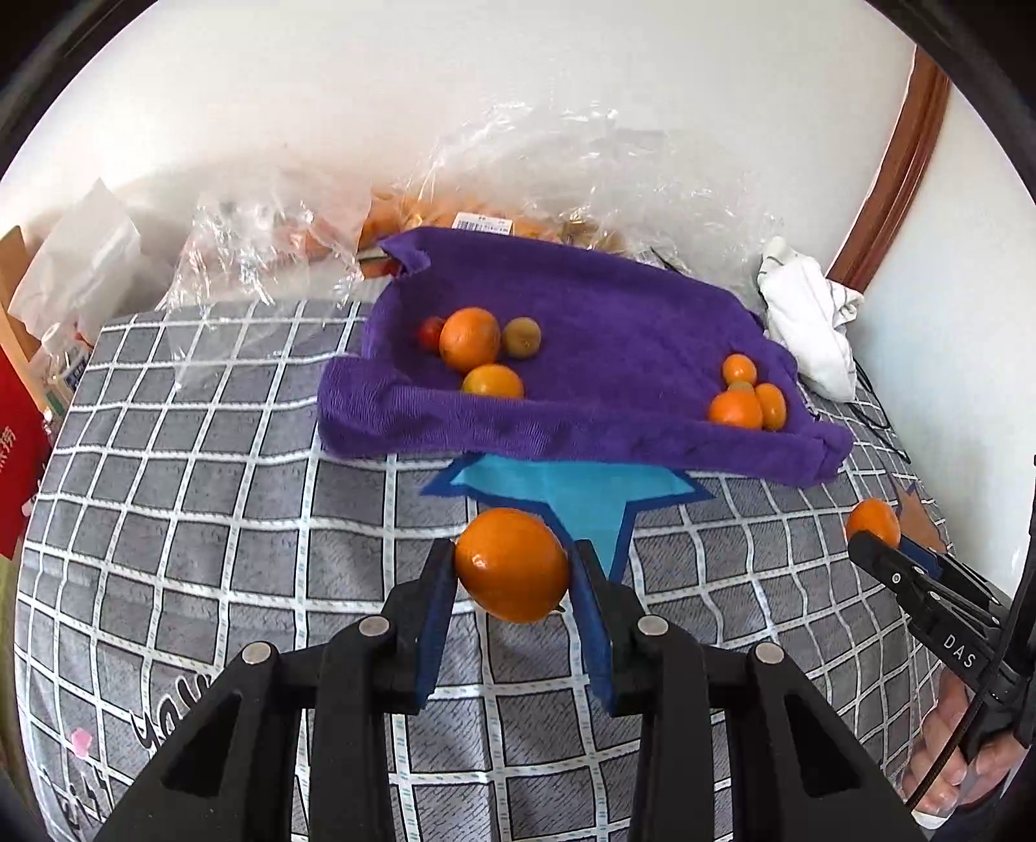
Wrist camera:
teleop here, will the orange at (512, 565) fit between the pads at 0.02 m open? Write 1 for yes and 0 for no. 0
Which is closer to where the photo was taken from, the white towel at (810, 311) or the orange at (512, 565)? the orange
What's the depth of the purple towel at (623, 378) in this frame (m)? about 0.278 m
